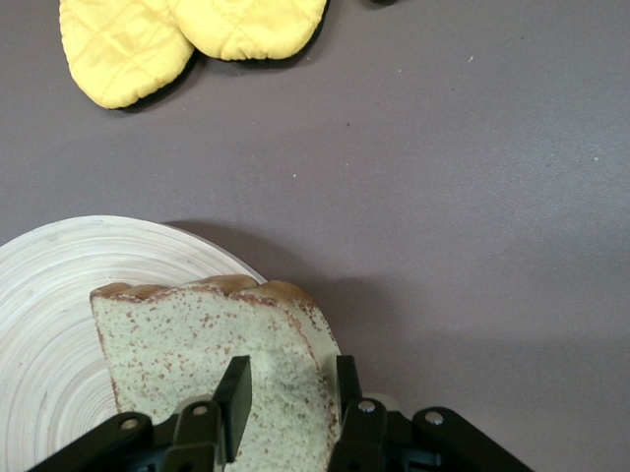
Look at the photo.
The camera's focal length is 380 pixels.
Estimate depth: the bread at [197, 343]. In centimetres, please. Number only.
18.4
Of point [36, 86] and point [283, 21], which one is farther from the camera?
point [36, 86]
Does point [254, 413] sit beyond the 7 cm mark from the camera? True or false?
true
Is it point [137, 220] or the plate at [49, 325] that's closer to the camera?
point [137, 220]
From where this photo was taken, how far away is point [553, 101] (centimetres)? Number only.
20.1
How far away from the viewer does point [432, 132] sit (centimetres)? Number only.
21.4
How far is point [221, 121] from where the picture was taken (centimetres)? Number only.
24.1
